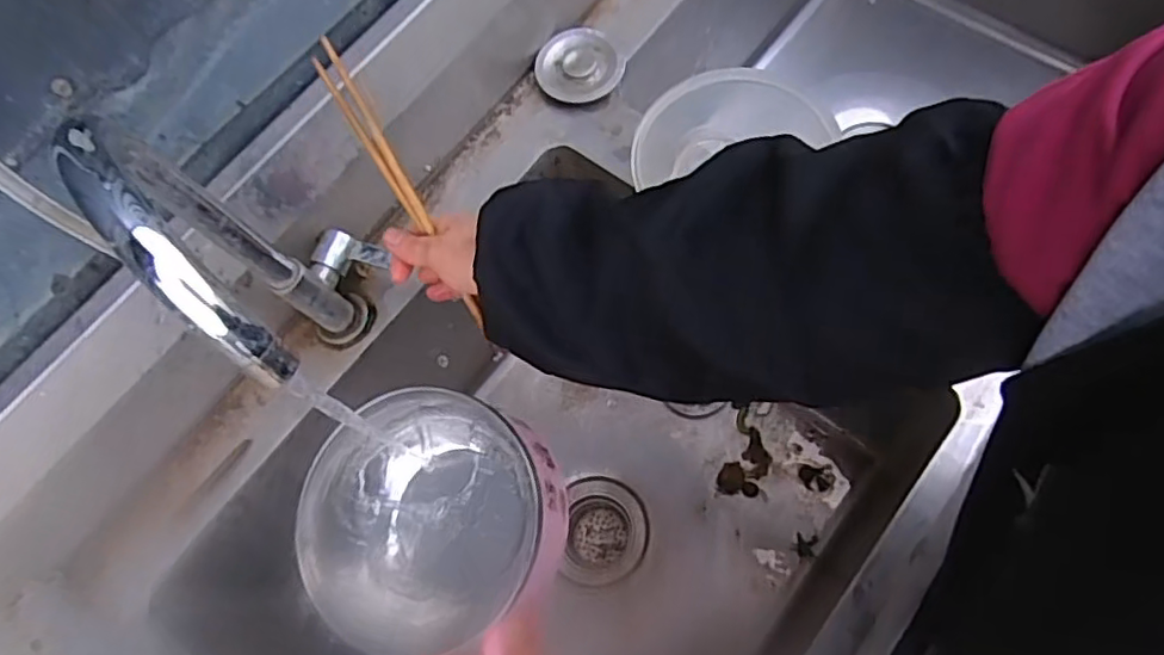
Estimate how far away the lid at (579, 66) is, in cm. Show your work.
Edge pixels: (533, 65), (625, 65)
True size ≈ 8.9 cm
Apparent size = 625 - 533 = 92 px
Focal length ≈ 720 px
Depth = focal length × true size / apparent size = 720 × 8.9 / 92 = 69.7 cm
